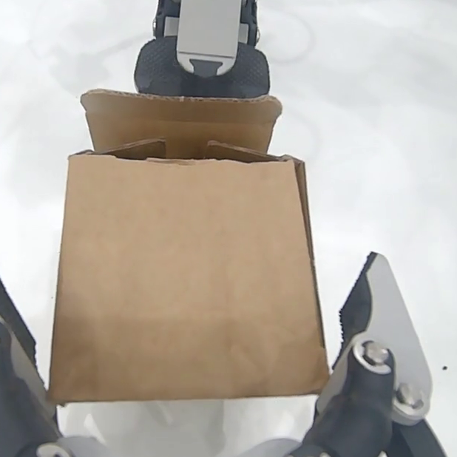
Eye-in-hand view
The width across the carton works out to 0.082 metres.
